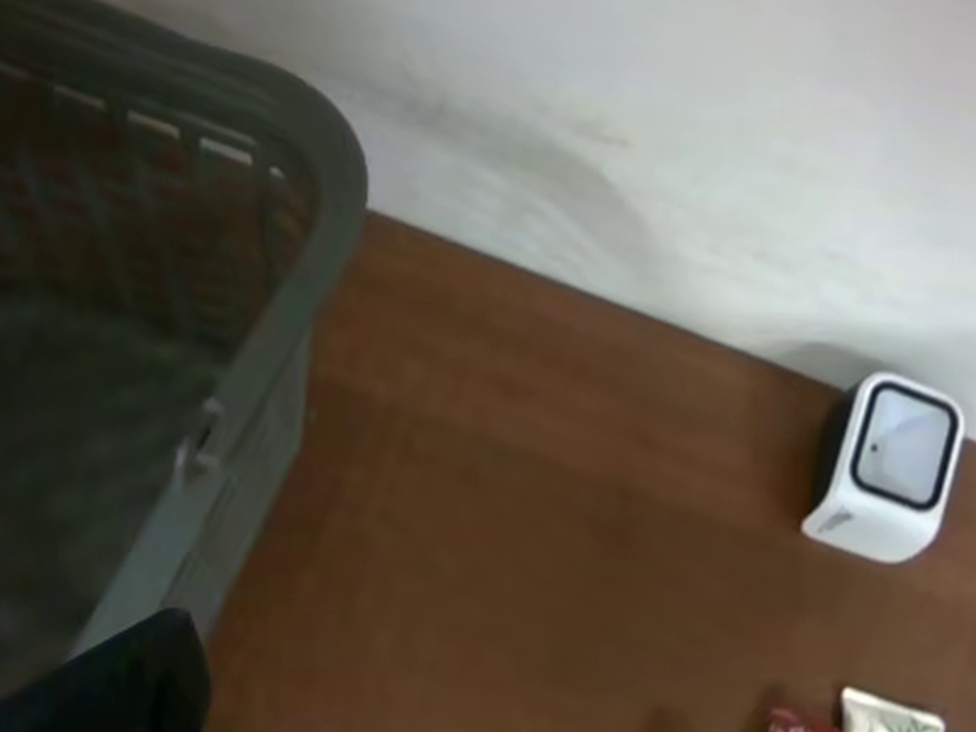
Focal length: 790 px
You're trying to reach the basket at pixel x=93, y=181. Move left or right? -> left
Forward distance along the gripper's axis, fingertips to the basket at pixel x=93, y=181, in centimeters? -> 34.7 centimeters
